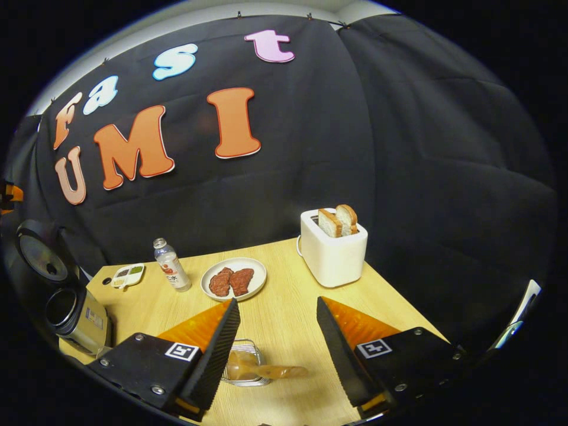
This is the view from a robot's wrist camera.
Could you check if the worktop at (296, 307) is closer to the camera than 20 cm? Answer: No
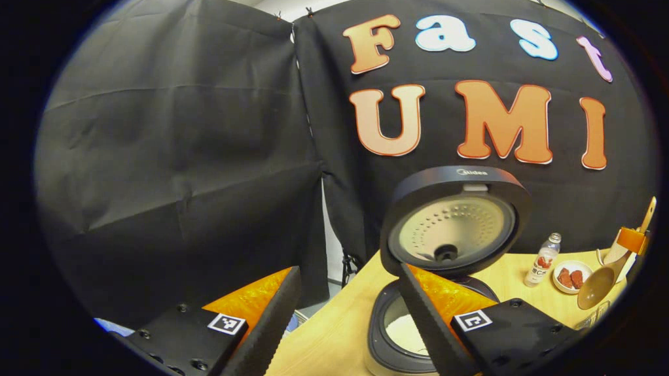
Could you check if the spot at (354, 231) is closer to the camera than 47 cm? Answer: No
